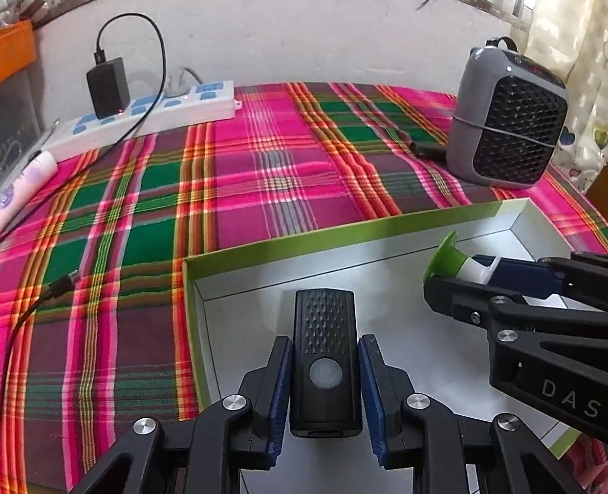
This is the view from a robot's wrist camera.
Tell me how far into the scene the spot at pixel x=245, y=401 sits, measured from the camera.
77 millimeters
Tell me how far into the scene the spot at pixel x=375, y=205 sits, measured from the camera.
215 millimeters
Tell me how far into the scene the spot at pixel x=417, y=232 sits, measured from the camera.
169 millimeters
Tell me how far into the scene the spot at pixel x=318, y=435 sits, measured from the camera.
103 millimeters
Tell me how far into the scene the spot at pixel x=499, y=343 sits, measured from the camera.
71 millimeters
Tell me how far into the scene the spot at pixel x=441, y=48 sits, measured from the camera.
445 millimeters
